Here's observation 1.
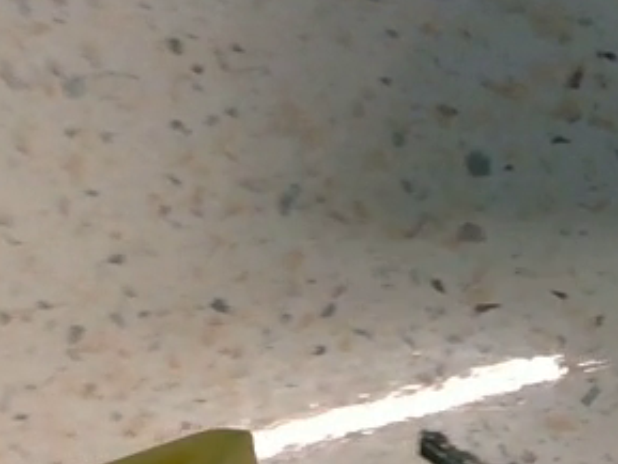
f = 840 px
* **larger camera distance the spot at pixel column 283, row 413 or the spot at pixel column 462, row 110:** spot at pixel column 283, row 413
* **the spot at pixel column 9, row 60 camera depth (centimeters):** 13.3
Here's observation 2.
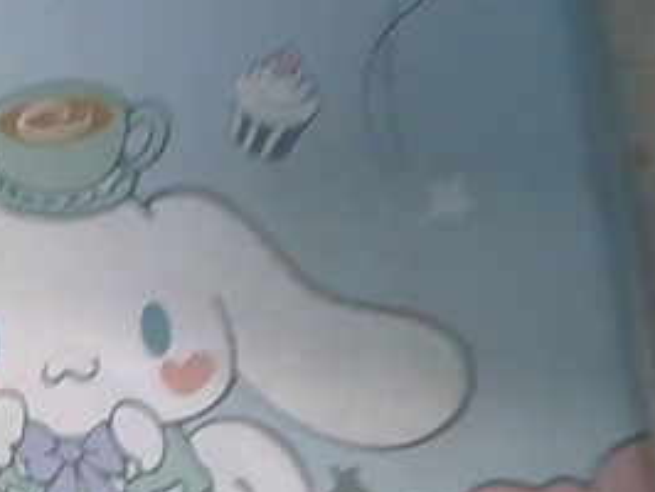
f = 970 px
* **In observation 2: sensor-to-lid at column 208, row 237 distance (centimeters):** 14.7
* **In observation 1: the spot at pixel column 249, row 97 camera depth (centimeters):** 12.3
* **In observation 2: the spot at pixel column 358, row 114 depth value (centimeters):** 13.8
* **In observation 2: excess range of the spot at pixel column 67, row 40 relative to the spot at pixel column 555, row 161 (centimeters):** 2.9
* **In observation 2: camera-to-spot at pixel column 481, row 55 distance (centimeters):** 13.1
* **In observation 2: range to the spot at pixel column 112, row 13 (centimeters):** 15.3
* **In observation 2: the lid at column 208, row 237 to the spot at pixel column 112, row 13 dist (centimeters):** 4.1
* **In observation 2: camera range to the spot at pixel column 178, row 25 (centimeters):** 14.9
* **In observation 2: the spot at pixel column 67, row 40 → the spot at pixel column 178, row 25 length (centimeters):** 2.2
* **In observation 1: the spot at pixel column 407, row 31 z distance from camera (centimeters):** 11.4
